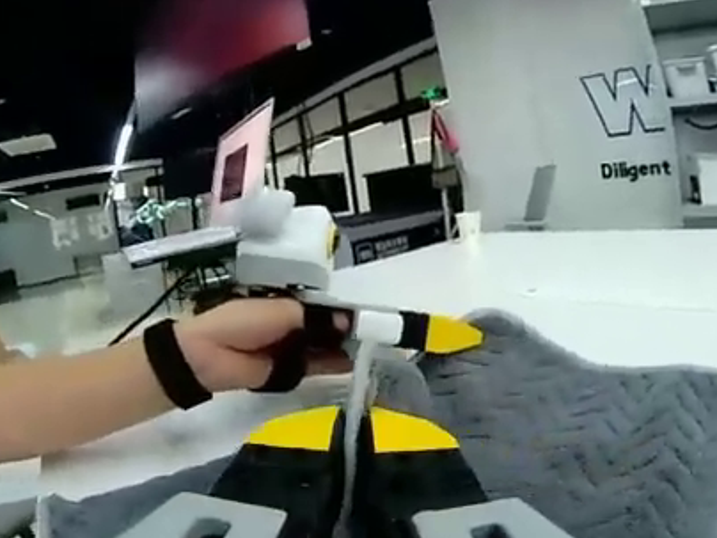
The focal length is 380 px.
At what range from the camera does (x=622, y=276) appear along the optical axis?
1.577 feet

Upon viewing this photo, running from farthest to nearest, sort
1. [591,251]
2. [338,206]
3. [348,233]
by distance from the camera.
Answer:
[338,206] > [348,233] > [591,251]

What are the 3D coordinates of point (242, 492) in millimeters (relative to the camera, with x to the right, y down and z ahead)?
(-24, 49, 68)

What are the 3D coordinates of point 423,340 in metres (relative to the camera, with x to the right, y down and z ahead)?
(0.044, 0.048, 0.249)

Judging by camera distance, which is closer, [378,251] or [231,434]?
[231,434]

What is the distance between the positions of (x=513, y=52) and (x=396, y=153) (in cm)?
205.7

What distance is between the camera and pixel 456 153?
2.677m

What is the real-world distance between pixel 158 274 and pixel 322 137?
281.2 centimetres

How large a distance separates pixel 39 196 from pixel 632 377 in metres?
6.972

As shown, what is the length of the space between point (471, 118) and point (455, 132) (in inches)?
7.25

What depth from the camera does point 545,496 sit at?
0.140 m

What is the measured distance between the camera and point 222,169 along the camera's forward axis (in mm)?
850

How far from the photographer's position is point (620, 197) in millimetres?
2103

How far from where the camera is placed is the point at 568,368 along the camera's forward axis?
0.230 meters

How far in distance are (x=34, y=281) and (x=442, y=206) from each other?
6099 mm

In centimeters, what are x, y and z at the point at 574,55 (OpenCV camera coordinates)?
(155.6, -145.9, 202.1)

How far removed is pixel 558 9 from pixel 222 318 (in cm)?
299.6

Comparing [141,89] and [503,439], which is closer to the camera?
[503,439]

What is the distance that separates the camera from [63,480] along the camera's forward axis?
17.1 cm

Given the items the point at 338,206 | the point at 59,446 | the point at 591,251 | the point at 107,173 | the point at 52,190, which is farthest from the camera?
the point at 107,173

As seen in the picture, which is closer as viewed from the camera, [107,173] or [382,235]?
[382,235]

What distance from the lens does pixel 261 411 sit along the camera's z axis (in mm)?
286

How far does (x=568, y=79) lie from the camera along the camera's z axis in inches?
83.04
